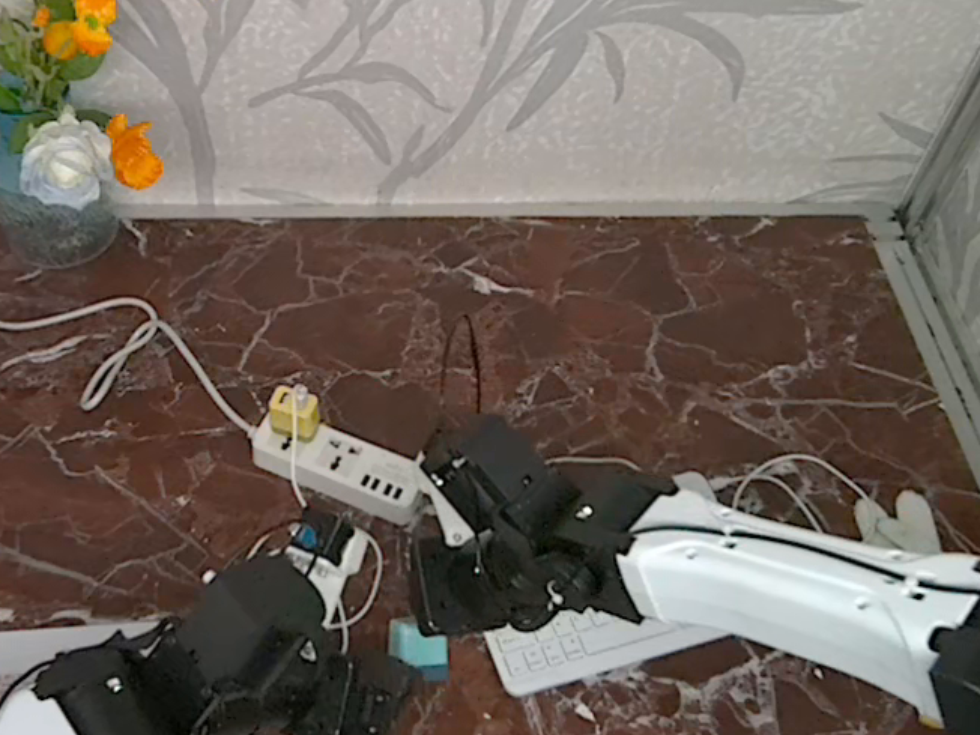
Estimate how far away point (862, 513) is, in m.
0.995
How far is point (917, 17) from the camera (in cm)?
109.1
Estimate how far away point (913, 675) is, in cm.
48.8
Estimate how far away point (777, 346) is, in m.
1.121
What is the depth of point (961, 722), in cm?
46.2
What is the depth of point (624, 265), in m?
1.193
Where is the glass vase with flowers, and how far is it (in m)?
(56, 170), 0.901 m
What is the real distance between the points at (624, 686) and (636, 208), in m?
0.572
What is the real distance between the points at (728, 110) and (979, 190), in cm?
27.5
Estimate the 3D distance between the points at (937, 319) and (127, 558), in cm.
88.2
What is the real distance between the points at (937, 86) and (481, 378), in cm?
57.1
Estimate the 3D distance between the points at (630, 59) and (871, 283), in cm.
35.4
